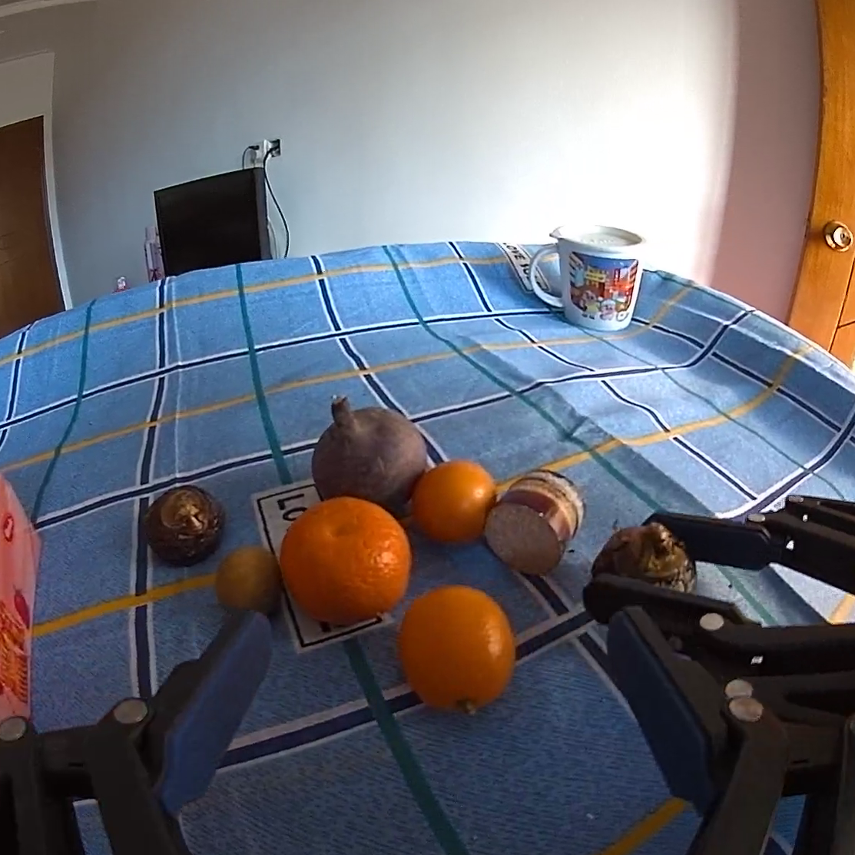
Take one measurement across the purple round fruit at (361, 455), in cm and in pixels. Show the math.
Actual size: about 4.8 cm
Edges: (316, 444), (424, 472)
Size in the image = sqrt((424 - 316)^2 + (472 - 444)^2) = 112 px
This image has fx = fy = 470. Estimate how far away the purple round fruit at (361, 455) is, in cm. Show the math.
Depth = focal length * actual size / size in the image = 470 * 4.8 / 112 = 20.1 cm
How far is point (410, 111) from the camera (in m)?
1.050
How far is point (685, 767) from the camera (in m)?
0.065
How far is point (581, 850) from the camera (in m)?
0.099
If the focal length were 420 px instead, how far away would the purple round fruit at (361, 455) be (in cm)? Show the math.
Depth = focal length * actual size / size in the image = 420 * 4.8 / 112 = 18.0 cm
